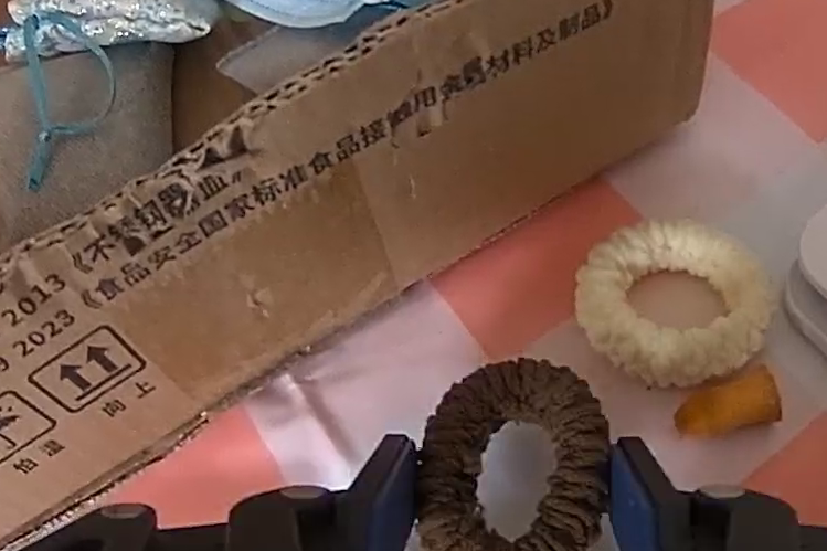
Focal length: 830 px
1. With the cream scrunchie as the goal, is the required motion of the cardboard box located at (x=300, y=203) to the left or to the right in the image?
right
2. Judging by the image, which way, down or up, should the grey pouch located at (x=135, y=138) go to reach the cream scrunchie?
down
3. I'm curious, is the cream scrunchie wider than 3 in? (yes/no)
No
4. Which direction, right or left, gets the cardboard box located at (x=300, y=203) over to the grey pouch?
left
